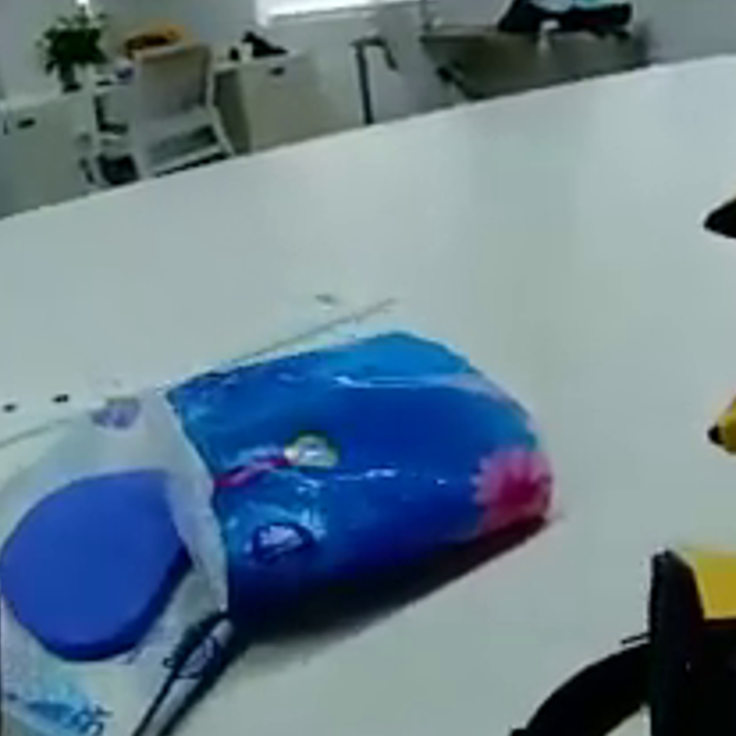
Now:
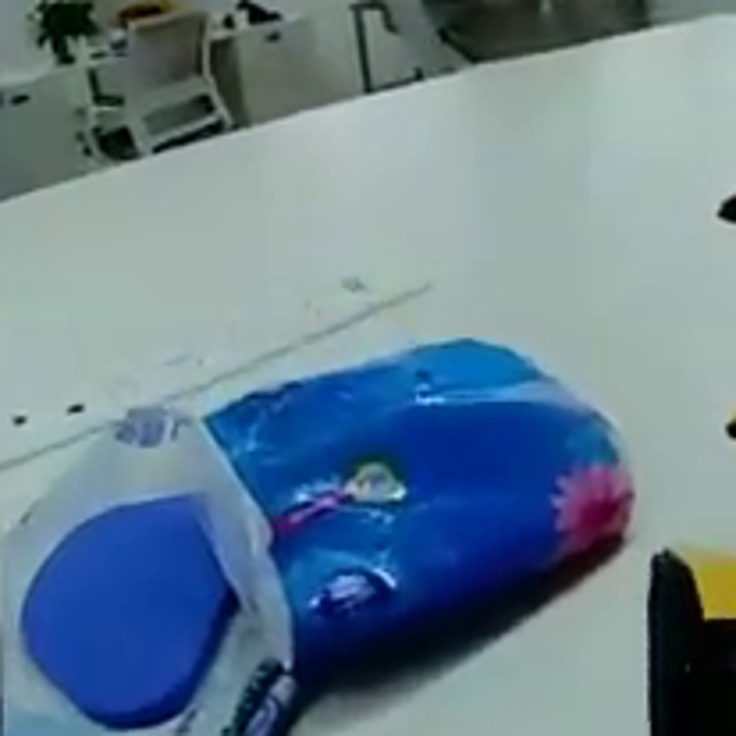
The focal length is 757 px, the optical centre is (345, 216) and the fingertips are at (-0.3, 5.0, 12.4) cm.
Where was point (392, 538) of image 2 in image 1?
[321, 499]
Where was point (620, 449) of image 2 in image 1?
[538, 436]
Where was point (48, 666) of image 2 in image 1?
[16, 608]
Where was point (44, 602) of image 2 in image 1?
[16, 556]
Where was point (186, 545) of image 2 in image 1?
[146, 511]
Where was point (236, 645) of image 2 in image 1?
[185, 597]
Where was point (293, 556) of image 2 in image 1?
[231, 509]
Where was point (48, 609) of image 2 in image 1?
[19, 562]
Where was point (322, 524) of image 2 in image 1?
[260, 484]
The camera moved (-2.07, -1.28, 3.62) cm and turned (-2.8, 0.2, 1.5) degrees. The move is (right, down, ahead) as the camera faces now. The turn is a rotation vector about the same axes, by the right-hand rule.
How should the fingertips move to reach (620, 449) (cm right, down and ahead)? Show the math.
Same point in image 1: (538, 436)
Lens distortion: too large to triangulate
Depth by eye ≈ 24.4 cm
Right of the camera ≈ 9.6 cm
Down from the camera ≈ 8.2 cm
Offset = (right, down, depth) - fingertips = (9.6, 8.2, 24.4) - (-0.3, 5.0, 12.4) = (9.9, 3.2, 12.0) cm
Would closing now pinch that exact spot? no
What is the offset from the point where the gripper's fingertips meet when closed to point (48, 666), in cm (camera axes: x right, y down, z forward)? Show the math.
Same point in image 1: (16, 608)
Lens distortion: too large to triangulate
Depth by eye ≈ 20.1 cm
Right of the camera ≈ -9.7 cm
Down from the camera ≈ 14.7 cm
Offset = (right, down, depth) - fingertips = (-9.7, 14.7, 20.1) - (-0.3, 5.0, 12.4) = (-9.4, 9.7, 7.7) cm
Would closing now pinch that exact spot? no
